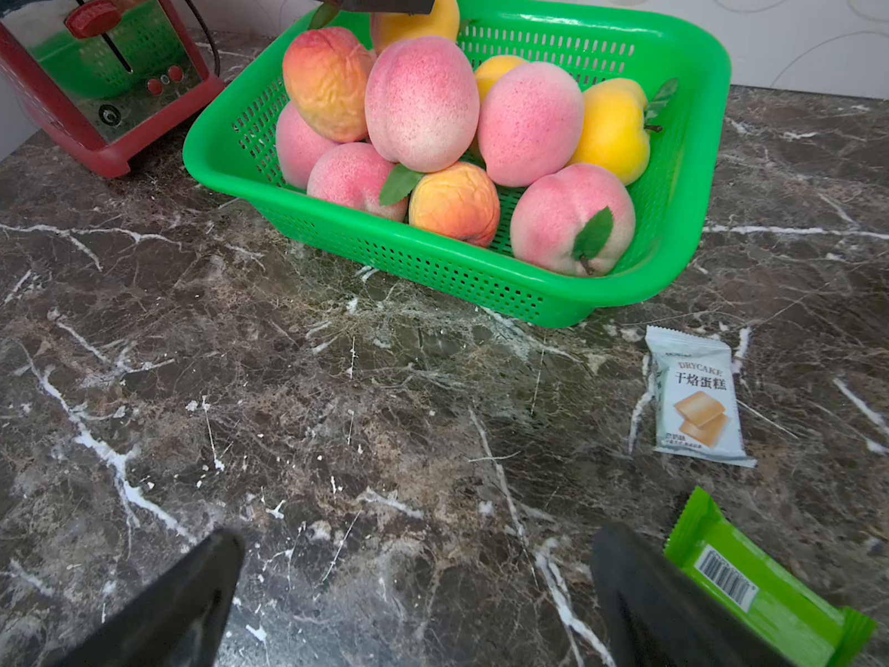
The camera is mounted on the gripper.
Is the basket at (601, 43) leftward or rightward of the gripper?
I'd say right.
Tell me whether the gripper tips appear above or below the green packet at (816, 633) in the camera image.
In the camera image, the gripper tips are above the green packet at (816, 633).
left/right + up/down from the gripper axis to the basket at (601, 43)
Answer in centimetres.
The sideways and vertical offset from the gripper's axis to the basket at (601, 43) is 14.9cm to the right and 14.9cm up.
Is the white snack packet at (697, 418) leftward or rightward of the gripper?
I'd say right.
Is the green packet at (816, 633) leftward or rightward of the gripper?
I'd say right.
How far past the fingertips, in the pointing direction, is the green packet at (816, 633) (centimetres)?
4.0cm along the approach axis.
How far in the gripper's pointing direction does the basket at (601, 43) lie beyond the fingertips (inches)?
12.6in in the pointing direction.
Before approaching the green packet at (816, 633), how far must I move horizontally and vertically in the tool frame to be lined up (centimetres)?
The in-plane displacement from the gripper axis to the green packet at (816, 633) amounts to 19.2cm to the right and 11.6cm down.
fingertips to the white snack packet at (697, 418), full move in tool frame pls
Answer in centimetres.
You'd move 17.3cm to the right, 6.3cm down and 12.5cm forward.
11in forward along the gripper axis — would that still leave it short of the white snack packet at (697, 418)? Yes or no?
No.
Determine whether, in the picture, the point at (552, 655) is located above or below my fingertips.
The point at (552, 655) appears below the fingertips in the picture.
